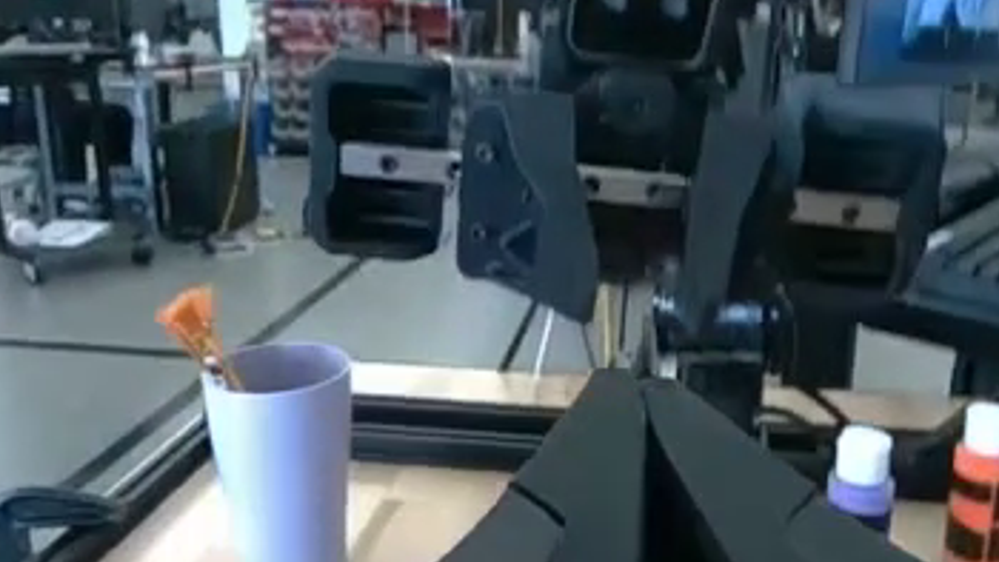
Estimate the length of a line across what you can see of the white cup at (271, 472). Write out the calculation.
True size ≈ 6.4 cm
Opposite edges: (218, 472), (346, 472)
Apparent size = 346 - 218 = 128 px
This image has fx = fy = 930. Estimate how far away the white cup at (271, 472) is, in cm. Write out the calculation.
Depth = focal length * true size / apparent size = 930 * 6.4 / 128 = 46.5 cm
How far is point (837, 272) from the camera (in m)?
0.287
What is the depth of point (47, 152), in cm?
388.3
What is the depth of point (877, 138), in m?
0.271
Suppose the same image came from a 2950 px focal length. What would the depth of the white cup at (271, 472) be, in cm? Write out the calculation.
Depth = focal length * true size / apparent size = 2950 * 6.4 / 128 = 147.5 cm
